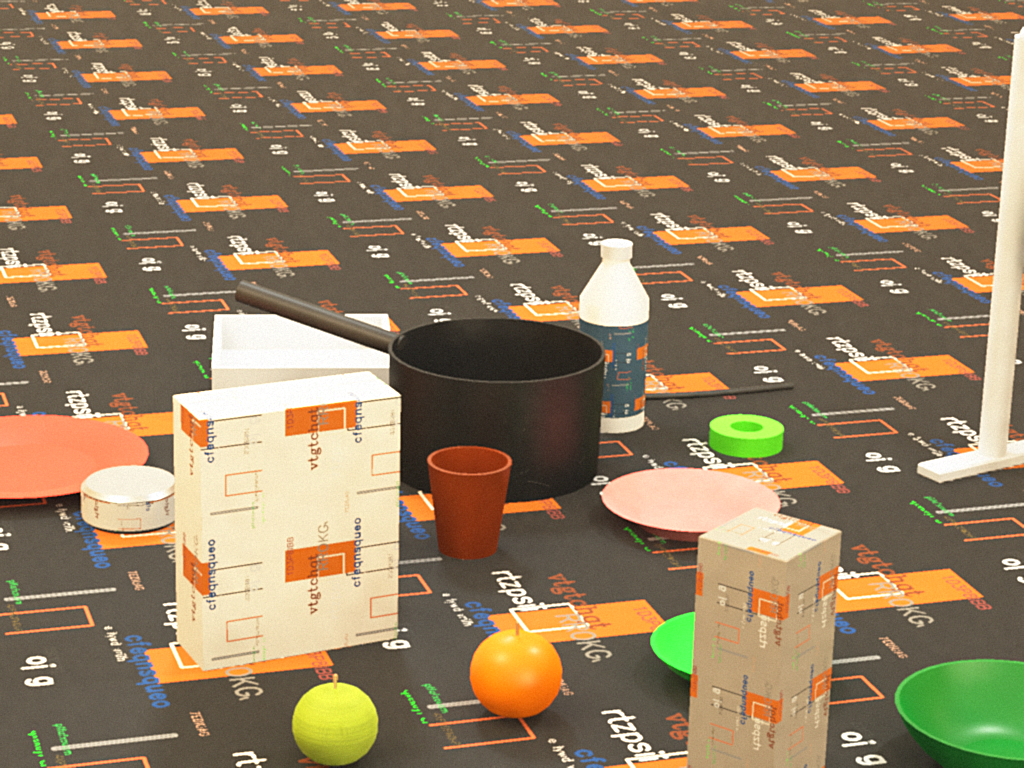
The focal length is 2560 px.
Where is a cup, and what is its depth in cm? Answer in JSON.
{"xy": [468, 499], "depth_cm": 214.5}
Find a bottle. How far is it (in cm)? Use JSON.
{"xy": [619, 335], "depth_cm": 245.8}
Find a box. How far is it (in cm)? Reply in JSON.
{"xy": [286, 518], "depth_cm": 193.5}
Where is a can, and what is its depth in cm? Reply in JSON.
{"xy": [129, 500], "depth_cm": 219.1}
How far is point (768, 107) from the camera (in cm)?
395.5
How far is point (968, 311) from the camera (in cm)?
292.0
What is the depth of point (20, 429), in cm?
241.9
